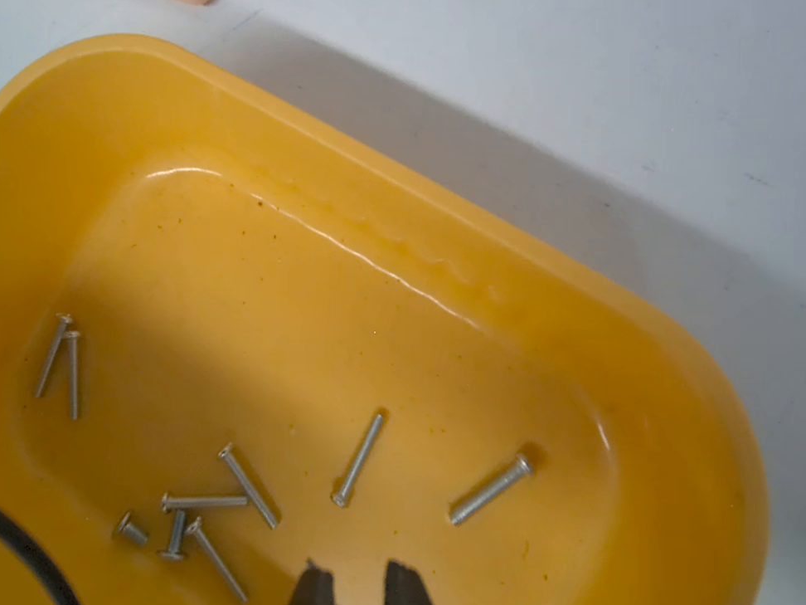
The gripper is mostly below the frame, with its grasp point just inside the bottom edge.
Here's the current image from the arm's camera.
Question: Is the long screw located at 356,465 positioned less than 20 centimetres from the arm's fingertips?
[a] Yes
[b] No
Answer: [a]

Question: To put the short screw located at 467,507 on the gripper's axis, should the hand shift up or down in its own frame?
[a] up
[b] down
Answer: [b]

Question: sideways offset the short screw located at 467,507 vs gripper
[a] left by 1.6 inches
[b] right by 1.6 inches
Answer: [b]

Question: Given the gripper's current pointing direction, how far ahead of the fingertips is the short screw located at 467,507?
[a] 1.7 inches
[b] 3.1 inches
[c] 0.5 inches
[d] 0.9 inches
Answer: [b]

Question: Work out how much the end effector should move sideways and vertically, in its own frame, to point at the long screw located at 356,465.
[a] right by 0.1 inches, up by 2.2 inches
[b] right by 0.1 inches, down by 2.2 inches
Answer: [b]

